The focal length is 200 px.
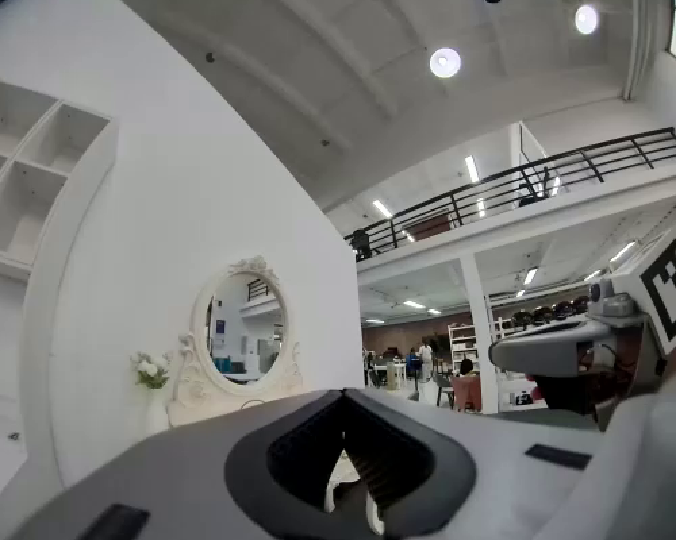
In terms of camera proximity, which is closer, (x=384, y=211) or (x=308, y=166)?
(x=308, y=166)

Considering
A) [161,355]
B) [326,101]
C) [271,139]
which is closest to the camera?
[161,355]

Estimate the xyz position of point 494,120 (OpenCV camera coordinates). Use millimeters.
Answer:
(3299, -3277, 3209)

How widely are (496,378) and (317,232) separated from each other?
3.06 metres

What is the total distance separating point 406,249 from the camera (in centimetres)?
362.5

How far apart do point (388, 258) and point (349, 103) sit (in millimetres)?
3465

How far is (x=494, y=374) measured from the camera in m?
2.17

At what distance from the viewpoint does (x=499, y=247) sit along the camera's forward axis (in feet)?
8.70

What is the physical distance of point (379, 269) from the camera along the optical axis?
13.139 ft

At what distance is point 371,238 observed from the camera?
4.54m

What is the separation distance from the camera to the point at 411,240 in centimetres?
384.9

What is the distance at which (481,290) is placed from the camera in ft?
8.56

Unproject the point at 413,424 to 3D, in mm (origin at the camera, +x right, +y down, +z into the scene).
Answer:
(27, 56, 60)

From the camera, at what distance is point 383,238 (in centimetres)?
410.6

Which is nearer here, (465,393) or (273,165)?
(273,165)

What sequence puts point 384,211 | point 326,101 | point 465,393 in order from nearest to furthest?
point 465,393 < point 326,101 < point 384,211

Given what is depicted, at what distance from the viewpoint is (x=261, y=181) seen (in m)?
1.33

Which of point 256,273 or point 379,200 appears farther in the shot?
point 379,200

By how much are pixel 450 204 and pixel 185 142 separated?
399.5cm

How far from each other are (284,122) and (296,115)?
31.8 centimetres

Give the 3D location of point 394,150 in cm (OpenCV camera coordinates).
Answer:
(129.7, -282.9, 437.1)

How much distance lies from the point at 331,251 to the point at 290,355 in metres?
0.96

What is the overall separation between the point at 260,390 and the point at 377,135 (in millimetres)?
5144
